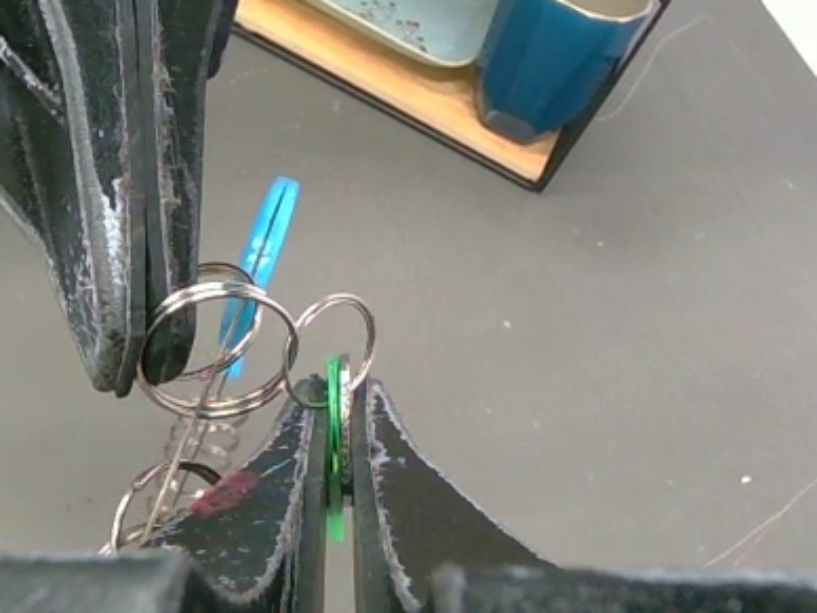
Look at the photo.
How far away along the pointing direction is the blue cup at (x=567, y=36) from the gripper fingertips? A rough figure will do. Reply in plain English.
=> Projected onto the approach axis, the distance from the fingertips to the blue cup at (x=567, y=36) comes to 33 cm.
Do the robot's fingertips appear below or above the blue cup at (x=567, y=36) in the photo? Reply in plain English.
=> In the photo, the robot's fingertips are below the blue cup at (x=567, y=36).
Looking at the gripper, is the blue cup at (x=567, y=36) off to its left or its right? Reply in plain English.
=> Compared with the jaws, the blue cup at (x=567, y=36) is off to the right.
